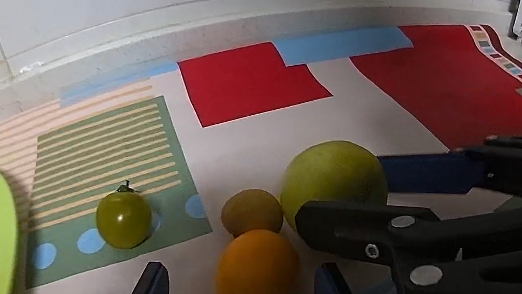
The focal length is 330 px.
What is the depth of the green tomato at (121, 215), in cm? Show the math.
True size ≈ 2.8 cm
Edges: (106, 196), (142, 243)
Size in the image = √((142 − 106)² + (243 − 196)²) = 59 px
Distance from the camera = focal length × true size ÷ size in the image = 330 × 2.8 ÷ 59 = 15.7 cm
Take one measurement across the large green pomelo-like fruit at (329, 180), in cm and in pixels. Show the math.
True size ≈ 4.5 cm
Edges: (279, 195), (381, 165)
Size in the image = √((381 − 279)² + (195 − 165)²) = 106 px
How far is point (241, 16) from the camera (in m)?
0.265
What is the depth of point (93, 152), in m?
0.209
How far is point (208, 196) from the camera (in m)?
0.179
